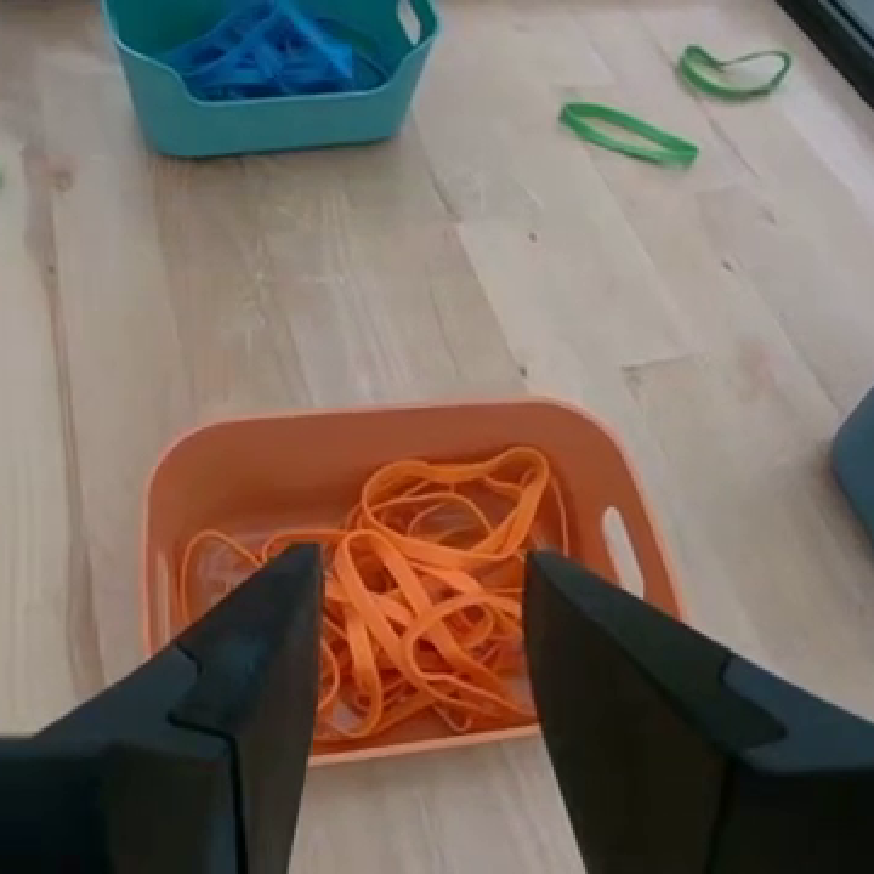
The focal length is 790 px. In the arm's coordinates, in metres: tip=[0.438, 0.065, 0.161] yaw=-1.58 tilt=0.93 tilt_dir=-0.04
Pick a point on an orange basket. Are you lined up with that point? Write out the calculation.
Orange basket: pixel (263, 474)
Going straight down, the gripper lands at: (362, 785)
Error right in the picture ≈ -0.036 m
Error up in the picture ≈ 0.090 m
Picture right, in the arm's axes = (cos(yaw), sin(yaw)) = (cos(-1.58), sin(-1.58)) = (-0.009, -1.000)
Picture up, in the arm's axes = (-sin(yaw), cos(yaw)) = (1.000, -0.009)
Move = error right × picture right + error up × picture up = -0.036 × (-0.009, -1.000) + 0.090 × (1.000, -0.009) = (0.090, 0.035) m
Target = tip + move = (0.438, 0.065) + (0.090, 0.035) = (0.528, 0.100) m
Distance to move = √(0.090² + 0.035²) = 0.097 m
Lined up (within 0.02 m)? 0.097 ≥ 0.02, so no
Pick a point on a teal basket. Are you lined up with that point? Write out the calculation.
Teal basket: pixel (193, 129)
Going straight down, the gripper lands at: (362, 785)
Error right in the picture ≈ -0.083 m
Error up in the picture ≈ 0.279 m
Picture right, in the arm's axes = (cos(yaw), sin(yaw)) = (cos(-1.58), sin(-1.58)) = (-0.009, -1.000)
Picture up, in the arm's axes = (-sin(yaw), cos(yaw)) = (1.000, -0.009)
Move = error right × picture right + error up × picture up = -0.083 × (-0.009, -1.000) + 0.279 × (1.000, -0.009) = (0.280, 0.080) m
Target = tip + move = (0.438, 0.065) + (0.280, 0.080) = (0.718, 0.145) m
Distance to move = √(0.280² + 0.080²) = 0.291 m
Lined up (within 0.02 m)? 0.291 ≥ 0.02, so no
